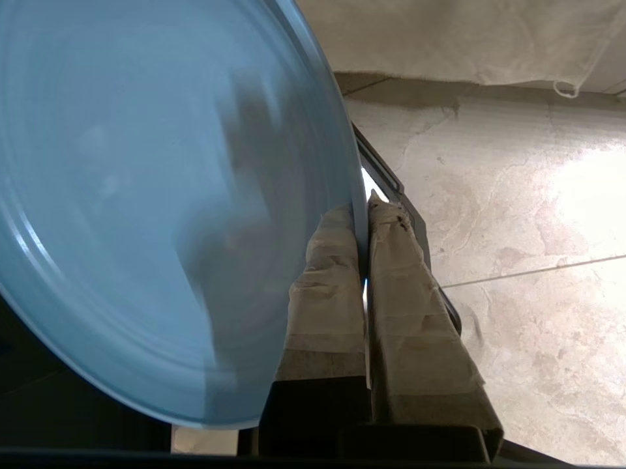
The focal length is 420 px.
camera distance: the spot at pixel [141, 333] less than the spot at pixel [548, 388]?
yep
At what distance from the camera does the spot at pixel [149, 105] appear? A rough figure will do.
roughly 16 centimeters
What's the z-distance of the spot at pixel [575, 373] from the camera? A rough figure will do.
roughly 59 centimeters
